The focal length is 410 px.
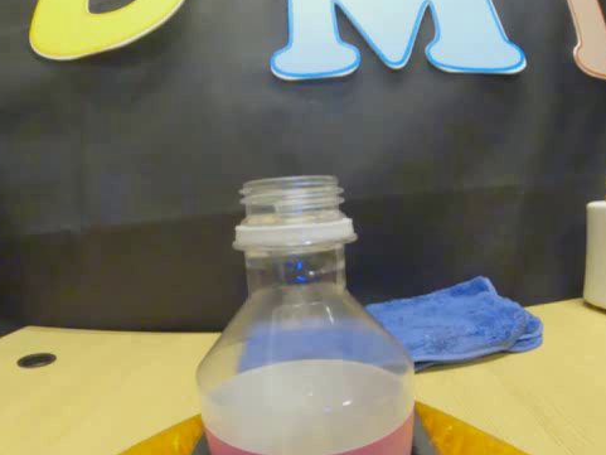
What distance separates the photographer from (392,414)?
9.5 cm

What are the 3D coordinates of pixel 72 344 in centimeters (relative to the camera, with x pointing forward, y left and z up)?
(49.4, 33.6, -19.2)

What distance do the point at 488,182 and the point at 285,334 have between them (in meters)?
0.481

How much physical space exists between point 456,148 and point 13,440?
0.624 meters

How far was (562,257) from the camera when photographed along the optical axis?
50.6 cm

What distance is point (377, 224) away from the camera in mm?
508

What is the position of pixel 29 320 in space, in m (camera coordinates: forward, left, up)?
(0.549, 0.461, -0.177)

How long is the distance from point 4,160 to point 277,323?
66.3 cm

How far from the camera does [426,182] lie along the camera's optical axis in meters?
0.501

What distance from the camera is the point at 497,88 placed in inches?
19.22

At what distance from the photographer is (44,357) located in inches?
17.37

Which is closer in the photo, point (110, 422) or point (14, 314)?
point (110, 422)

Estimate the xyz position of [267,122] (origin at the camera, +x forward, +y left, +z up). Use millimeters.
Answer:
(503, 46, 154)

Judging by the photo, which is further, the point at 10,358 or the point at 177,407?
the point at 10,358

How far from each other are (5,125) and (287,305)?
26.85 inches

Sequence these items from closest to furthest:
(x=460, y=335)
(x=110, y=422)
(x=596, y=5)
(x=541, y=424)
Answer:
(x=541, y=424)
(x=110, y=422)
(x=460, y=335)
(x=596, y=5)

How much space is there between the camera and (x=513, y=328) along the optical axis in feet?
1.227

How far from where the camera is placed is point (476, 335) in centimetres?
38.2

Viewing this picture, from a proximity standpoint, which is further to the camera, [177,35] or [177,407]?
[177,35]

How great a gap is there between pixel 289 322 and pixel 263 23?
0.528 m

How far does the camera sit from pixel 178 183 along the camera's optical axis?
20.23 inches

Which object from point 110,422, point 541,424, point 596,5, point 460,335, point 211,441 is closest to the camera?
point 211,441

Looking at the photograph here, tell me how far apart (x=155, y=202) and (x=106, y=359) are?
246 millimetres
